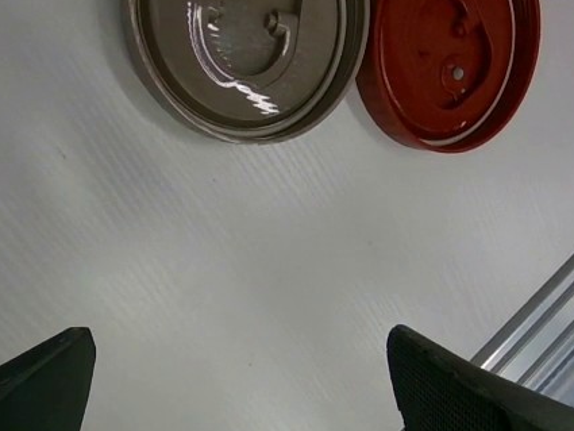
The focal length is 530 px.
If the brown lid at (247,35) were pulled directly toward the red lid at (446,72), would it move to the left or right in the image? right
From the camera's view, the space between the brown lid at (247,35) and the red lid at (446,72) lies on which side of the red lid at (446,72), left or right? left
